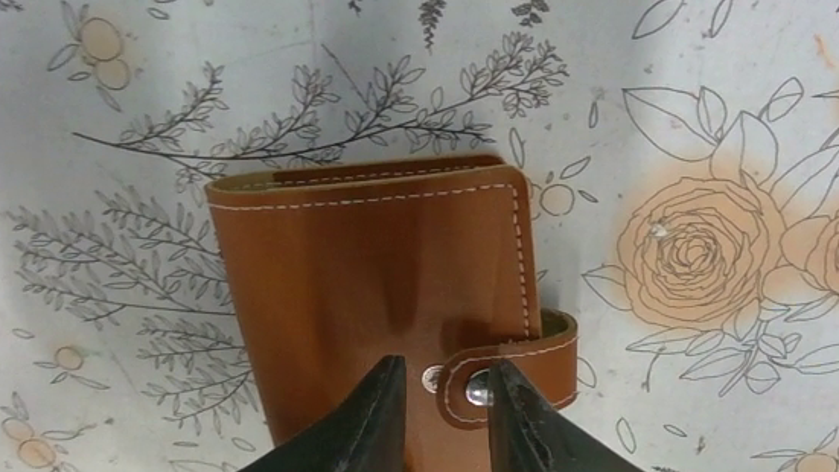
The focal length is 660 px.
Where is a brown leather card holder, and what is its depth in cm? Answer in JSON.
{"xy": [378, 251], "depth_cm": 14.6}
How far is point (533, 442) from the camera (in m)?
0.10
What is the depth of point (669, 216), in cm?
16.1
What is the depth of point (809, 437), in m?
0.18
